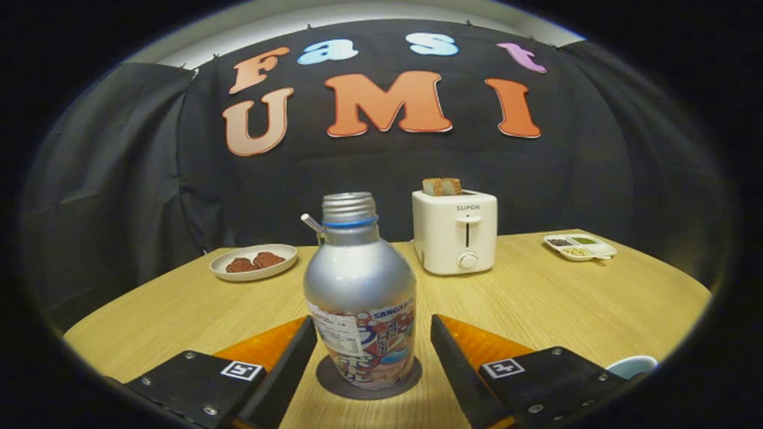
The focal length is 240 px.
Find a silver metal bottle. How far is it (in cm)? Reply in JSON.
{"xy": [359, 286], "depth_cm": 12.8}
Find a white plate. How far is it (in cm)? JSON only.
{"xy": [254, 261], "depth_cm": 53.8}
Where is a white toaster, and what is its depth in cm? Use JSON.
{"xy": [455, 230], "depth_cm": 38.4}
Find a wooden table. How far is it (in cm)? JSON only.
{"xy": [553, 301], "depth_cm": 25.6}
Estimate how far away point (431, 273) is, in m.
0.420
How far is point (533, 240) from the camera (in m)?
0.526
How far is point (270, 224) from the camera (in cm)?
91.7
